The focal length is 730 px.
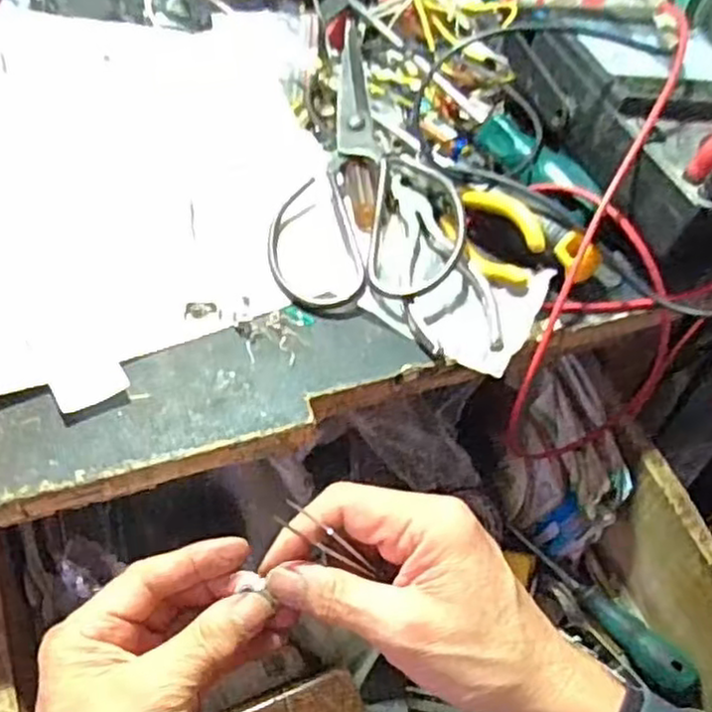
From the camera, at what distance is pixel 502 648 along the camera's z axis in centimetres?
28.2

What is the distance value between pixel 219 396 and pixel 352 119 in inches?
7.43

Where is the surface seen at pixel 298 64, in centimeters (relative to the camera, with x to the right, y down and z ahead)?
(-3.9, -17.9, 49.4)

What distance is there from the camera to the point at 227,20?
1.636 ft

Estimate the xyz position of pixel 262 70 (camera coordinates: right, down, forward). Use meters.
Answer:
(-0.062, -0.177, 0.495)

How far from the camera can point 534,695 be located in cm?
27.9

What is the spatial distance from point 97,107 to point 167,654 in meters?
0.349

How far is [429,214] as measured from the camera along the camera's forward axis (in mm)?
418

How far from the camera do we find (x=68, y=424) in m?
0.325

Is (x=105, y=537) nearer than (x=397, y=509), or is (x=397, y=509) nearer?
(x=397, y=509)

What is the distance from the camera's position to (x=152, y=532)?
433 mm

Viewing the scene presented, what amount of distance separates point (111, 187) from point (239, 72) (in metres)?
0.119

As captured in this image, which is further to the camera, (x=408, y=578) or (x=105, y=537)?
(x=105, y=537)

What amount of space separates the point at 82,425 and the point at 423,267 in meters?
0.199

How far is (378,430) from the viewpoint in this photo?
17.40 inches

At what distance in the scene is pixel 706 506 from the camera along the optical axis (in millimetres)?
704

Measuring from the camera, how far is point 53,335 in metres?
0.357

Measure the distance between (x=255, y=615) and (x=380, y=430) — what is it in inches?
6.66

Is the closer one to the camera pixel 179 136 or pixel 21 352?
pixel 21 352

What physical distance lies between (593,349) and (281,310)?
0.694 feet

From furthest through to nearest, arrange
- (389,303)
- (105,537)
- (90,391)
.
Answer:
1. (105,537)
2. (389,303)
3. (90,391)

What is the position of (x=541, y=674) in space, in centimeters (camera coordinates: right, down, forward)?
(7.4, 12.8, 28.3)

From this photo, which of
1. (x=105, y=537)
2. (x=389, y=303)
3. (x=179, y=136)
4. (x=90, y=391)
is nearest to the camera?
(x=90, y=391)
